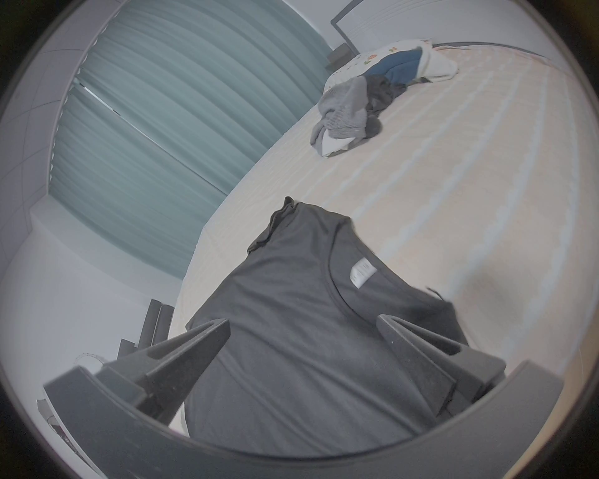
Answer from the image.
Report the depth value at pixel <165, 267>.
1.927 m
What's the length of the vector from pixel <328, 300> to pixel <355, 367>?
0.082 m
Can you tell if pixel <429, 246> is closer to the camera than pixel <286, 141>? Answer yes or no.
Yes
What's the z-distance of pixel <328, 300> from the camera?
0.191 m
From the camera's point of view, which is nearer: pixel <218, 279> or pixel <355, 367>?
Pixel <355, 367>
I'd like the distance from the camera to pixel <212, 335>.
0.071 m
